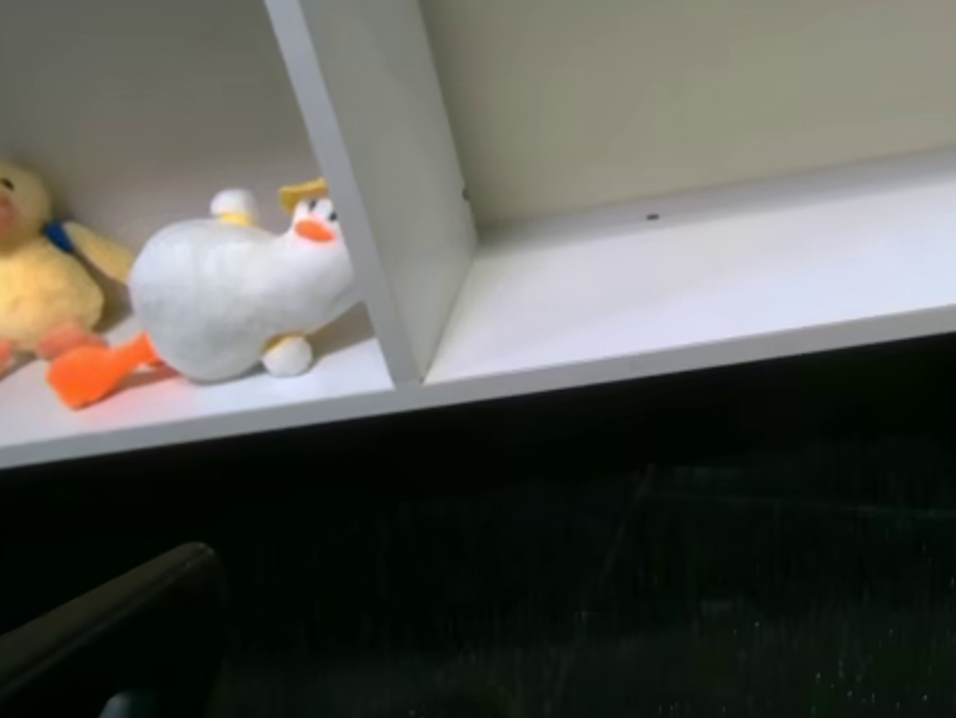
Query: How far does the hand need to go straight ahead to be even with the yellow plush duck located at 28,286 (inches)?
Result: 11.9 inches
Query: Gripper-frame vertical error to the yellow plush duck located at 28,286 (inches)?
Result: 3.7 inches down
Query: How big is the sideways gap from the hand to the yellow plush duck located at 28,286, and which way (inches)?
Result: 12.5 inches to the left
